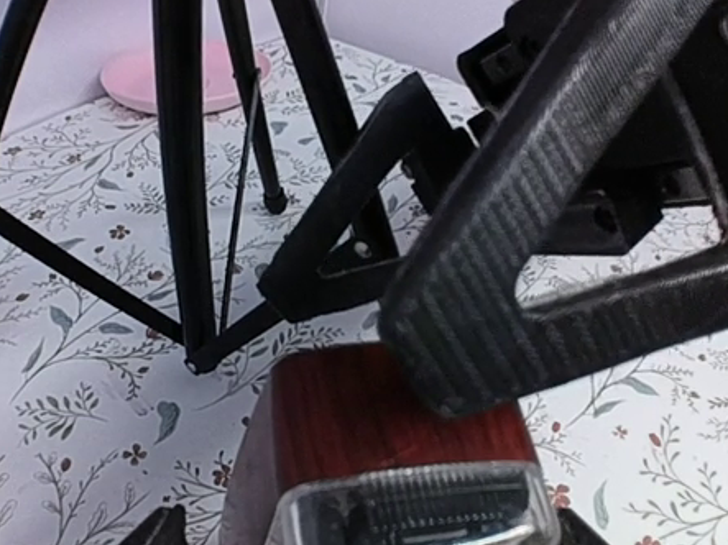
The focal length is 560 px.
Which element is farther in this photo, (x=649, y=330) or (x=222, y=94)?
(x=222, y=94)

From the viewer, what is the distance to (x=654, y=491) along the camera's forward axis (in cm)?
28.4

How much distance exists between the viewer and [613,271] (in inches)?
17.34

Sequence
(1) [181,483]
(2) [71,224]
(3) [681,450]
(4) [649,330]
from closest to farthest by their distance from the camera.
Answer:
1. (4) [649,330]
2. (1) [181,483]
3. (3) [681,450]
4. (2) [71,224]

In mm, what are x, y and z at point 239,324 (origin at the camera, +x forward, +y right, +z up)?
(252, -57, -24)

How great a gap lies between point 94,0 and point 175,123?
472mm

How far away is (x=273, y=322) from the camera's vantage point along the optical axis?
244 mm

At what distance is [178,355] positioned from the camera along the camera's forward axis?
322 millimetres

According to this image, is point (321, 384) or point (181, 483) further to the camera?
point (181, 483)

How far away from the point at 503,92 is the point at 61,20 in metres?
0.562

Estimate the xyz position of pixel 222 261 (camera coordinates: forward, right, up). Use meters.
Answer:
(0.392, -0.101, 0.007)

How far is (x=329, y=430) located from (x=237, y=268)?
330 mm

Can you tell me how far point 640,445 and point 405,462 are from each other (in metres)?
0.305

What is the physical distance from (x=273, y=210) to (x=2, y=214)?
9.93 inches

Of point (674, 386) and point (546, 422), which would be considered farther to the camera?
point (674, 386)

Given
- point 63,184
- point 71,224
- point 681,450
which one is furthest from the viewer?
point 63,184

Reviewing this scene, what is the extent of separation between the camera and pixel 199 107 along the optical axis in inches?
8.16

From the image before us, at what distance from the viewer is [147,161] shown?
479 mm

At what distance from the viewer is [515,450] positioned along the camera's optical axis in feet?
0.232

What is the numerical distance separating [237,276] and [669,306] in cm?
34.3

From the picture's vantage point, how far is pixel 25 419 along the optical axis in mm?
269

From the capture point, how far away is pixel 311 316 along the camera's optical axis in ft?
0.503

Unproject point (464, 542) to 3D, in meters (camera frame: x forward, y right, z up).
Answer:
(0.063, 0.012, -0.034)
